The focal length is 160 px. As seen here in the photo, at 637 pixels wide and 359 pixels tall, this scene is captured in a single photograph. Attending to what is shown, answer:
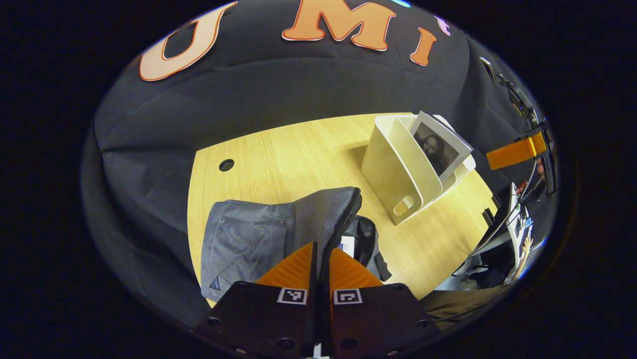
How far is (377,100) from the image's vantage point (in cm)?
60.3

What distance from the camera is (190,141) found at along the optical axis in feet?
1.459

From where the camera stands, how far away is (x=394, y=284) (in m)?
0.064

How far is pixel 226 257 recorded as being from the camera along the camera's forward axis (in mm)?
272

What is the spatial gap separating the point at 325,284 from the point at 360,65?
0.651 metres

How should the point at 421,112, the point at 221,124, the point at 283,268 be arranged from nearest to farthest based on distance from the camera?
the point at 283,268, the point at 421,112, the point at 221,124

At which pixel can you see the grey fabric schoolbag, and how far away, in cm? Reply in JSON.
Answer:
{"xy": [259, 234], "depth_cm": 31.9}

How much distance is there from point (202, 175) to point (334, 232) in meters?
0.517

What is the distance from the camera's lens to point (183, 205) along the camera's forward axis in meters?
0.582

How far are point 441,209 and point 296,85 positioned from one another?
0.673m

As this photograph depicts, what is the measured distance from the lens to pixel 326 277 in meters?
0.085

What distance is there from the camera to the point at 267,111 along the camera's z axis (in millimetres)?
491

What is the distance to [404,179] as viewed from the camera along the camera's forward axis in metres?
0.302

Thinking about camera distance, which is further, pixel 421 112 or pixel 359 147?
pixel 359 147

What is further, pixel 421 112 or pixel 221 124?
pixel 221 124

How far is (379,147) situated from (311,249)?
1.054ft

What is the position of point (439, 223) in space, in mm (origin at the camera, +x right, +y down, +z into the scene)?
(389, 147, 380)

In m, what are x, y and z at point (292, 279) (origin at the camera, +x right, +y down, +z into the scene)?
(-0.015, 0.069, 0.081)
